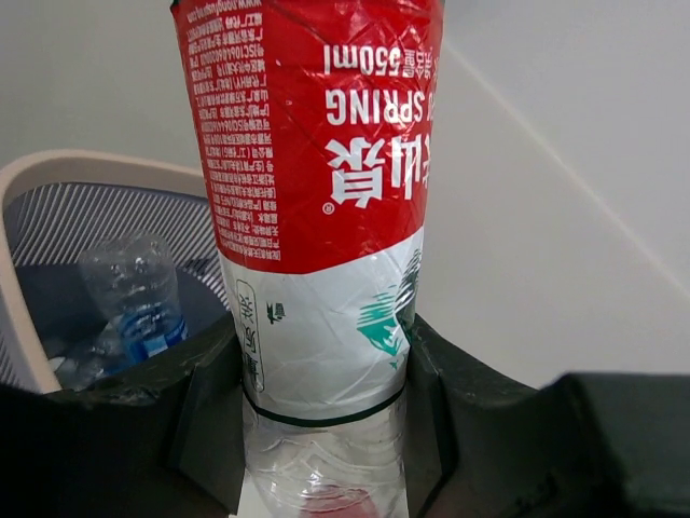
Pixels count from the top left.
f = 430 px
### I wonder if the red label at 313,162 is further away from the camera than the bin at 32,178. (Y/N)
N

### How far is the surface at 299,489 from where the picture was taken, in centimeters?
approximately 11.3 cm

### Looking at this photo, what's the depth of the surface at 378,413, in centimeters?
approximately 10.6 cm

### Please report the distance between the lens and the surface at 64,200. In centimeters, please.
approximately 29.7 cm

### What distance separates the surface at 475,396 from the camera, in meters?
approximately 0.067 m

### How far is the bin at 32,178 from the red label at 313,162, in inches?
approximately 10.5 in

